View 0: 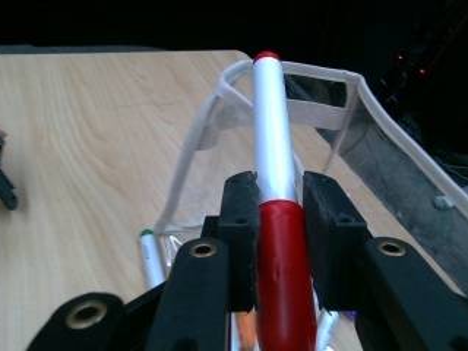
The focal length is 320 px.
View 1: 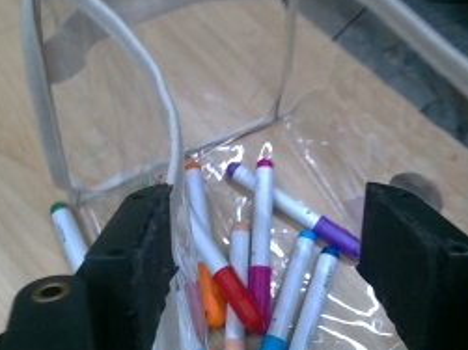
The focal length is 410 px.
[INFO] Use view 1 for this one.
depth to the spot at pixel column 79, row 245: 11.8 inches.
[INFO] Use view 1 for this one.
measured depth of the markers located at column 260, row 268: 11.6 inches.
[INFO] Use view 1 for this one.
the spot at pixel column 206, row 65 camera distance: 16.8 inches.
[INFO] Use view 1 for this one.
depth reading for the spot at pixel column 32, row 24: 6.9 inches.
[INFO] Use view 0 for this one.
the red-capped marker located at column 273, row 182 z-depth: 4.3 inches.
